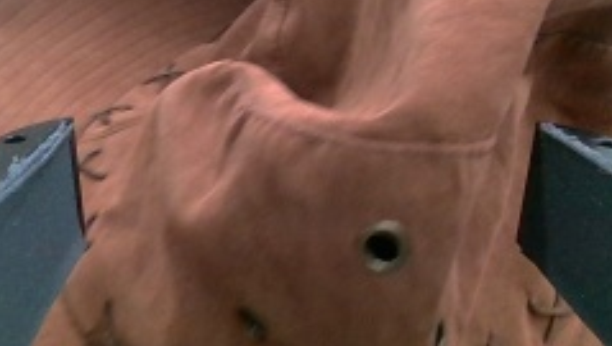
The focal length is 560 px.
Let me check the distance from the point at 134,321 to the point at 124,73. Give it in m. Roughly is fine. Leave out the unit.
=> 0.14
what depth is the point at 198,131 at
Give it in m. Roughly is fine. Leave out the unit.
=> 0.12
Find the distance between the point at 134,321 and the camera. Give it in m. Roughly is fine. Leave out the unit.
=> 0.13
